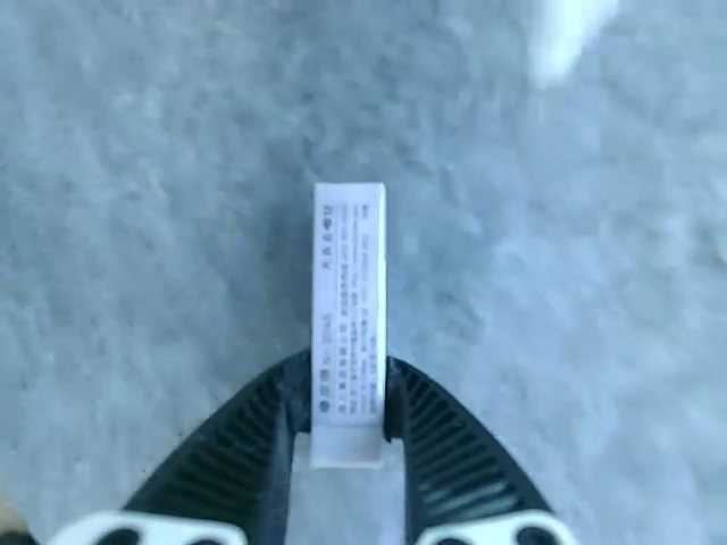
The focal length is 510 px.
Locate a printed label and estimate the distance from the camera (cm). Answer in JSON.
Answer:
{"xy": [349, 308], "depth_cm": 11.3}

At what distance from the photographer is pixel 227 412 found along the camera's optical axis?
0.336 feet

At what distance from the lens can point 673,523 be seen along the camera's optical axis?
13.7 cm

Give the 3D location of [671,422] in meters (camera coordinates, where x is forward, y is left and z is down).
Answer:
(0.134, -0.077, 0.039)

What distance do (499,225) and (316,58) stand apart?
0.062m

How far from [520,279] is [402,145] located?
1.79 inches

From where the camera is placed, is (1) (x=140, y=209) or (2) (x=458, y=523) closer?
(2) (x=458, y=523)

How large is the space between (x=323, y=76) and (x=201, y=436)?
8.7 cm

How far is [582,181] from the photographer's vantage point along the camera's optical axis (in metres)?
0.129

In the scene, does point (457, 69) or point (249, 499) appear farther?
point (457, 69)

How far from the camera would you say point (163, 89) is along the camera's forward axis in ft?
0.418

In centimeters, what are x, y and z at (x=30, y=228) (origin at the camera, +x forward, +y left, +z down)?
(13.0, 8.8, -1.1)

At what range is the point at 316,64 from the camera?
126mm

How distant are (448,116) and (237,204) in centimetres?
5.7

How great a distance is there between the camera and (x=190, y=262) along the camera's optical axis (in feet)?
0.430

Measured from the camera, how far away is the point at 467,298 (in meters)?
0.132

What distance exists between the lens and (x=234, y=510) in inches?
3.14
